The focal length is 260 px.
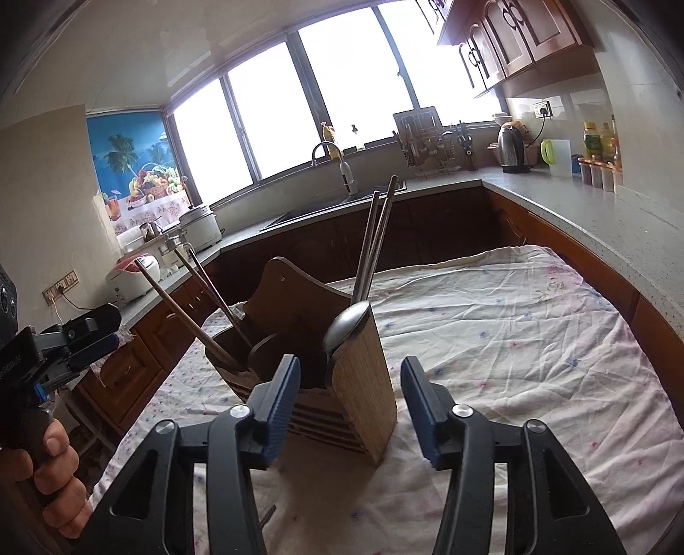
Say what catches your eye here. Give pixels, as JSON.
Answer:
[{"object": "steel spoon", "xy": [346, 329]}]

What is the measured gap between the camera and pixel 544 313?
29.1 centimetres

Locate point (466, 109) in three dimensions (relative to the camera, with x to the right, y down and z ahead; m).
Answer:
(0.818, -1.258, 1.346)

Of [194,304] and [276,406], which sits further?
[194,304]

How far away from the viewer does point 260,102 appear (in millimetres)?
1598

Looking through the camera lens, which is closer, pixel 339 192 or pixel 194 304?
pixel 194 304

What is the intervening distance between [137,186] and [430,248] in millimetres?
2109

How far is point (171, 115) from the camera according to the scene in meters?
1.622

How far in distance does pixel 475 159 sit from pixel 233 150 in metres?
1.829

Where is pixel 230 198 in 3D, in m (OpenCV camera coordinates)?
(-0.994, -0.804, 1.986)

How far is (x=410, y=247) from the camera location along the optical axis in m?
1.197

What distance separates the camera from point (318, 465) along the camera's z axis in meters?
0.222

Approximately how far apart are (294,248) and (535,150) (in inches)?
56.00

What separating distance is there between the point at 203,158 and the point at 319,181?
1.202 m

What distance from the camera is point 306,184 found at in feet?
5.598

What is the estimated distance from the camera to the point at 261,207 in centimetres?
186.2

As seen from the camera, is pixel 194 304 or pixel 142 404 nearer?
pixel 142 404

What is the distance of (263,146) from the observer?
1788mm
